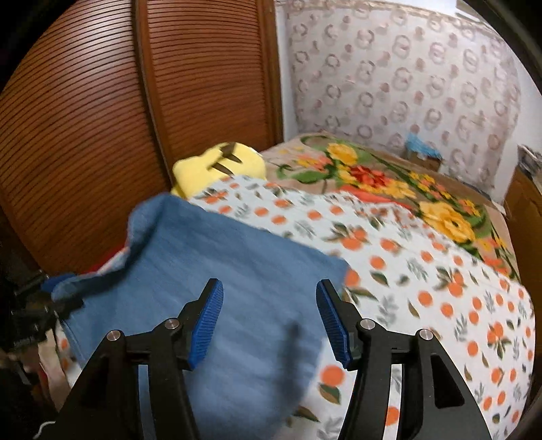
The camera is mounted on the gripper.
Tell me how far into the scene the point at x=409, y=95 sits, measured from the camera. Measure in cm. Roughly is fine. ~116 cm
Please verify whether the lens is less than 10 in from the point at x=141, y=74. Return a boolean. False
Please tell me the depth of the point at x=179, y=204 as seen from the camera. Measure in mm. ~223 mm
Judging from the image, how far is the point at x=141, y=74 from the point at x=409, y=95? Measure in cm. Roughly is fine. ~183 cm
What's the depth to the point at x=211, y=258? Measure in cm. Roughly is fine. ~19 cm
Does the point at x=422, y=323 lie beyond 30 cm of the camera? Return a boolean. False
